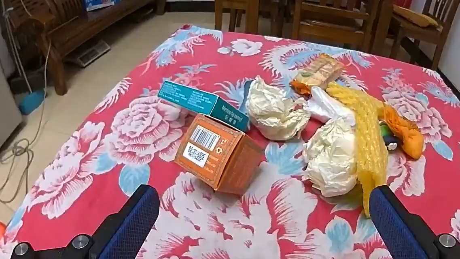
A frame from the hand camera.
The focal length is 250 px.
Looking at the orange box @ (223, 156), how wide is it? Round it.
4cm
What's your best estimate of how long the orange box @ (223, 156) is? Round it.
6cm
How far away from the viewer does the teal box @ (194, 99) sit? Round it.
21cm
